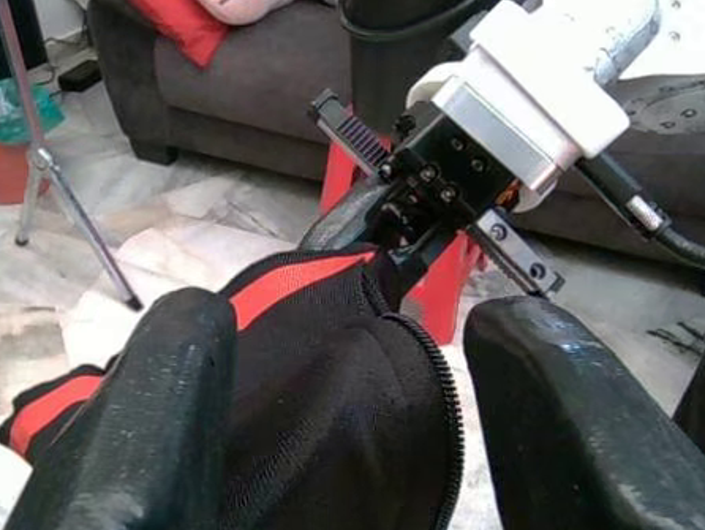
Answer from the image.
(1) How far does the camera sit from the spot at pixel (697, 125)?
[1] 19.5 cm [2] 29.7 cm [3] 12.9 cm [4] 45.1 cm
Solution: 2
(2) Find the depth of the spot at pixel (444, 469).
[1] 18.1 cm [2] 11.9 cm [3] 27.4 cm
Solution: 2
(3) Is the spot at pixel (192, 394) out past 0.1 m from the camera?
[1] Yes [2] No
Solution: 2
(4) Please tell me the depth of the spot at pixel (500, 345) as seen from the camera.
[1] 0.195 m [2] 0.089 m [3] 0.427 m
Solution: 2
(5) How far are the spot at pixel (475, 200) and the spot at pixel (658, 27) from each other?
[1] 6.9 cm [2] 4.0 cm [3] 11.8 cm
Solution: 3
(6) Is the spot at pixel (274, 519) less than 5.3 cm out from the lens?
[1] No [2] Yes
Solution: 1
